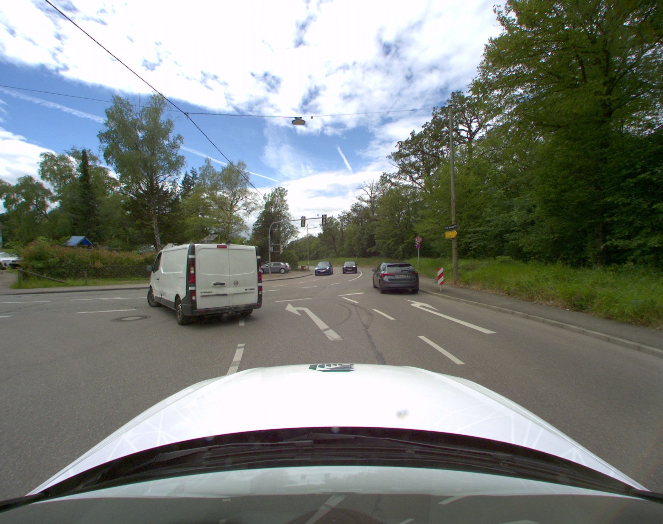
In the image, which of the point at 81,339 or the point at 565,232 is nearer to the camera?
the point at 81,339

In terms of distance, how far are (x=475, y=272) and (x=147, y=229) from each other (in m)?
28.9

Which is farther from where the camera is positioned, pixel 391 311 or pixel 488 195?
pixel 488 195

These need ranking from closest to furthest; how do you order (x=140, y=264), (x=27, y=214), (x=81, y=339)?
(x=81, y=339) < (x=140, y=264) < (x=27, y=214)

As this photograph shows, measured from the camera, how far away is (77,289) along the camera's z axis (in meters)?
14.8

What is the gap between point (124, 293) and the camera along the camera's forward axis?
14.1m

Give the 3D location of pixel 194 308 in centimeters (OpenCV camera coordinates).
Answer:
(-297, 99, 597)

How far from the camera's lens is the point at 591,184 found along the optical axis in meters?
11.6

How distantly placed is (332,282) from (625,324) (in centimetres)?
1555

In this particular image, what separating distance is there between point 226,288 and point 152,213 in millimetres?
26429

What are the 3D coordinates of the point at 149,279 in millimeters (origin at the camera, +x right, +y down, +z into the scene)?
(-13983, 1332, 21012)

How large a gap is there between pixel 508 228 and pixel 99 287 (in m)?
24.7

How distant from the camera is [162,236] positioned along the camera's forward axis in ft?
93.8

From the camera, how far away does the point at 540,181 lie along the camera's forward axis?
12.2 m

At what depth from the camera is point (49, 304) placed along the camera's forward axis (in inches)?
391

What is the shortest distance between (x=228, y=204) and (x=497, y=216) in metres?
34.0

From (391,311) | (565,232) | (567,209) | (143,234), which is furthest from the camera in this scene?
(143,234)

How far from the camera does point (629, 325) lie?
18.7 ft

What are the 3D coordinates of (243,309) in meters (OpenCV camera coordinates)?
(-2.10, 1.09, 6.51)

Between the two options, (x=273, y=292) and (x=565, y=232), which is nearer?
(x=273, y=292)

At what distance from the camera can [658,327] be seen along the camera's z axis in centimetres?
545

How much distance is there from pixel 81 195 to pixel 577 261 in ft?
166

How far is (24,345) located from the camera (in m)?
5.08
